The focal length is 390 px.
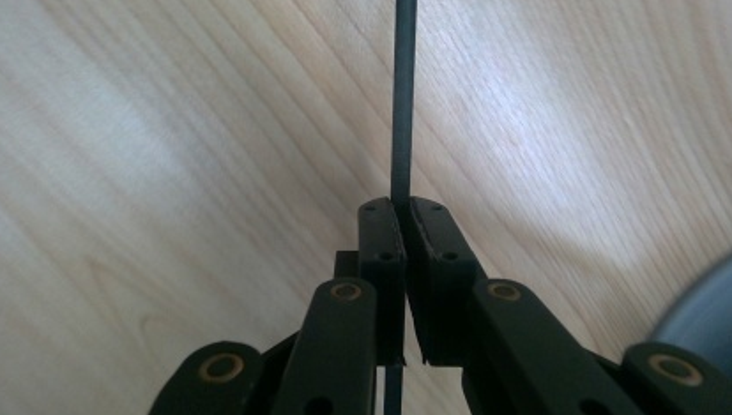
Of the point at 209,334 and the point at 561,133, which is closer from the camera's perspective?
the point at 561,133

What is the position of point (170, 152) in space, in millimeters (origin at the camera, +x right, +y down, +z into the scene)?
(-69, -19, 135)

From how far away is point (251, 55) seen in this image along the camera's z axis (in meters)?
0.13

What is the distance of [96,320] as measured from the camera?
153 millimetres

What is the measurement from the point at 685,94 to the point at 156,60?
175 mm

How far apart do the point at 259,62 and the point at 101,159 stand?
0.221 feet

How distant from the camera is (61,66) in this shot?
12.9 centimetres

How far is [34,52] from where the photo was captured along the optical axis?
0.420ft

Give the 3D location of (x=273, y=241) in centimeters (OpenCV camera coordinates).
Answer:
(-3.4, 1.2, 14.2)

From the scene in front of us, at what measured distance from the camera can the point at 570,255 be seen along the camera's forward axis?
0.458ft

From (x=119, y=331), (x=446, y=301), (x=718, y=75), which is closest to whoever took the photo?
(x=446, y=301)

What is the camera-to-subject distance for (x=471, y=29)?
12.2cm

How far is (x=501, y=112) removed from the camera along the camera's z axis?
5.04 inches

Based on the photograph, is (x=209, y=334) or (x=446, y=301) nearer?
(x=446, y=301)

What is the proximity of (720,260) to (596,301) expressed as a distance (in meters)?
0.04

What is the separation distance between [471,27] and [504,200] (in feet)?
0.19

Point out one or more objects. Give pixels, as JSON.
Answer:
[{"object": "rod", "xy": [404, 103]}]

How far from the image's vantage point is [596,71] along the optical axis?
0.12 m
